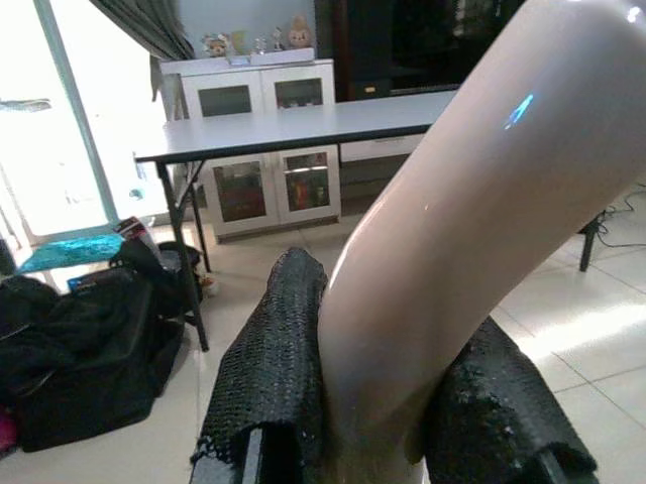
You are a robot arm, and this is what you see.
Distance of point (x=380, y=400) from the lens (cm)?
~6.1 cm
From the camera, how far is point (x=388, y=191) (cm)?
~6.3 cm
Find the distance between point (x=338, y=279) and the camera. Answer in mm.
~63 mm
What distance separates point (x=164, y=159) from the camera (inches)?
~42.0 in
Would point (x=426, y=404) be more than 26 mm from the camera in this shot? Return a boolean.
true
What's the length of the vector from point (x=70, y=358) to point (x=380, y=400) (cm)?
~115.6 cm
